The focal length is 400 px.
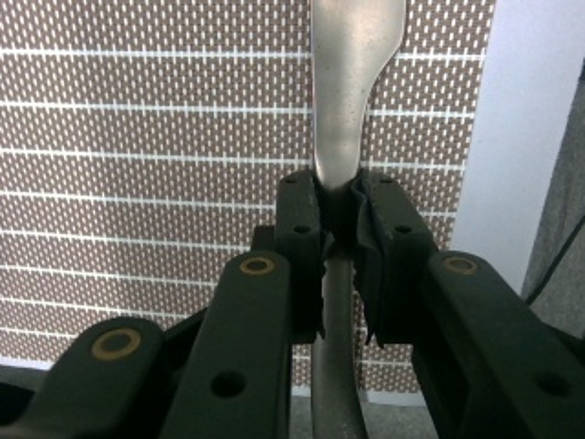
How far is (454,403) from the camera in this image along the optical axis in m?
0.065

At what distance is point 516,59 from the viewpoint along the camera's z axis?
0.291 feet

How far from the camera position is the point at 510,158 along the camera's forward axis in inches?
3.85

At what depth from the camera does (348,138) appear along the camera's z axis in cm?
9.7

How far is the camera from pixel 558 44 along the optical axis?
0.086m

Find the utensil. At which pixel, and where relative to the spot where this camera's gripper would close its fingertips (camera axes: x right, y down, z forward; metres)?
(346, 101), offset (-0.001, -0.030, -0.018)

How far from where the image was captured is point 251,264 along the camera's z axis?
0.071m

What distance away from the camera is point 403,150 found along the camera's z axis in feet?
0.332

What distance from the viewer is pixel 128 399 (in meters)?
0.047

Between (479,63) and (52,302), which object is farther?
(52,302)

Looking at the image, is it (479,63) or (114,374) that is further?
(479,63)

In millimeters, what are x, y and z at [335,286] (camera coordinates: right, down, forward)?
(11, 17, 99)

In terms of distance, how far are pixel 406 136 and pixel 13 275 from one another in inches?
5.28

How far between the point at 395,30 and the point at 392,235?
4.8cm

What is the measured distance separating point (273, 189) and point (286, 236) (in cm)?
3.9

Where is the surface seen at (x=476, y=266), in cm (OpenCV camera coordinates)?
(3.2, 0.8, 6.7)

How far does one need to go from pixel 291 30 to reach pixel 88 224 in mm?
83

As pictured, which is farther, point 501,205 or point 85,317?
point 85,317
